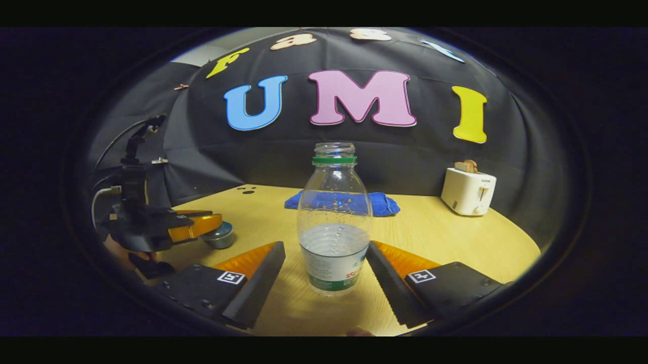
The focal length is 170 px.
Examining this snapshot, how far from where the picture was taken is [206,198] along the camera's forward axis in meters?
0.564

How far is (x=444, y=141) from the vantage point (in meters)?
0.462

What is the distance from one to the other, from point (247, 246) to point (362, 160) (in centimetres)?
48.3

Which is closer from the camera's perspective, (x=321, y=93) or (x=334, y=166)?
(x=334, y=166)

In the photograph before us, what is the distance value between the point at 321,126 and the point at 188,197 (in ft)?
2.270

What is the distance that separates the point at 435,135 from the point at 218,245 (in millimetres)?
734

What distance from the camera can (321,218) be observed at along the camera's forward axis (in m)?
0.116

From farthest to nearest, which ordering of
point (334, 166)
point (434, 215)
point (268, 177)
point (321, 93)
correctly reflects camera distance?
point (268, 177) → point (321, 93) → point (434, 215) → point (334, 166)

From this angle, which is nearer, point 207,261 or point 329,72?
point 207,261

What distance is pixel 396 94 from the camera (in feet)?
1.465

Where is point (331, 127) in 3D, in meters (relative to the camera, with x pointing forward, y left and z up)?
(0.538, -0.024, 0.238)

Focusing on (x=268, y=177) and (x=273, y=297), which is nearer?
(x=273, y=297)

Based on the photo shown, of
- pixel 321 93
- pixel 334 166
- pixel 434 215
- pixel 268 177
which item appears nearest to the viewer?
pixel 334 166

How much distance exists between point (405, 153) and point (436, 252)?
41.1 cm

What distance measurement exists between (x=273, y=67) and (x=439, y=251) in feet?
2.835

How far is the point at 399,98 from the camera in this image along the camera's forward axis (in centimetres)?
44.8

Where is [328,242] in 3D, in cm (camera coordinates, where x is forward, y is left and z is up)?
(12.0, -0.3, -5.0)

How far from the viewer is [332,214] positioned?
11.4 cm

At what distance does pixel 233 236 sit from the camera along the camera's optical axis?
0.309 meters

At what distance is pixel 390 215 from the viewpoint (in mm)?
428

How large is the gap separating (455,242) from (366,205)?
31.3 centimetres

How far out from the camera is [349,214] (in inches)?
4.49

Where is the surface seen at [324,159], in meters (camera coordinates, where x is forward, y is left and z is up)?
(0.114, 0.001, 0.021)
